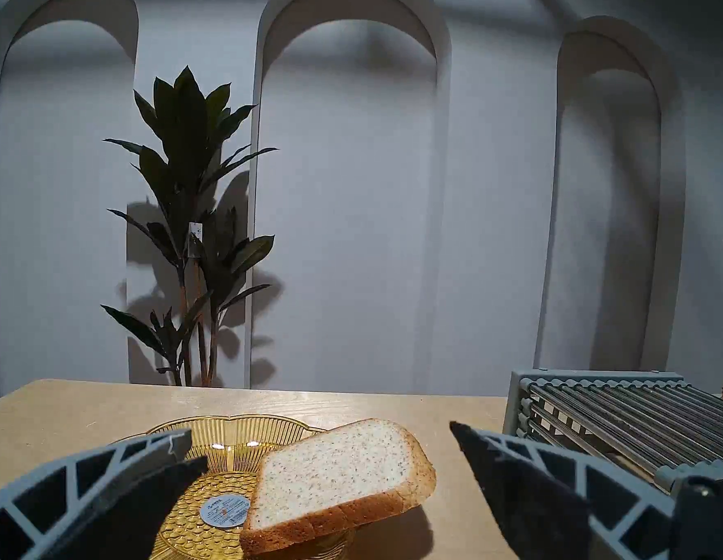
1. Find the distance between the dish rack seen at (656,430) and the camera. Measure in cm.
That's 27.7 cm.
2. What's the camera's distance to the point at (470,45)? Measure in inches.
65.2 in or so.
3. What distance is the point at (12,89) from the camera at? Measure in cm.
Looks like 155.2 cm.
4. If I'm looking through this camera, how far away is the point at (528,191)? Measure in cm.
Somewhere near 171.9 cm.
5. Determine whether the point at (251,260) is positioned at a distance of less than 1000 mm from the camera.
no
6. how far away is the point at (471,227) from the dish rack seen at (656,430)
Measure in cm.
Around 147.3 cm.
